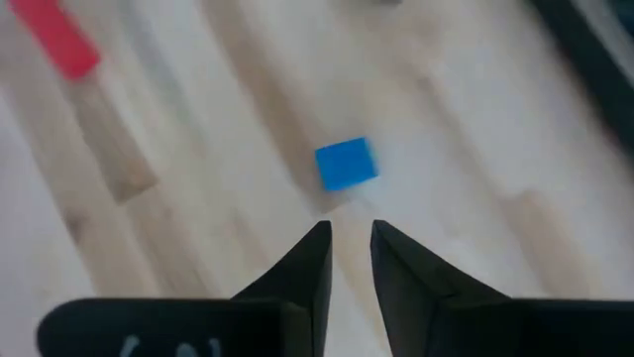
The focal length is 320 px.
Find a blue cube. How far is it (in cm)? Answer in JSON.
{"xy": [345, 163], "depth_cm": 24.0}
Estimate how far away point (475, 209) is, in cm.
23.7
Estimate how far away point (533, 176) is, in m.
0.237
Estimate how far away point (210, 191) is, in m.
0.244
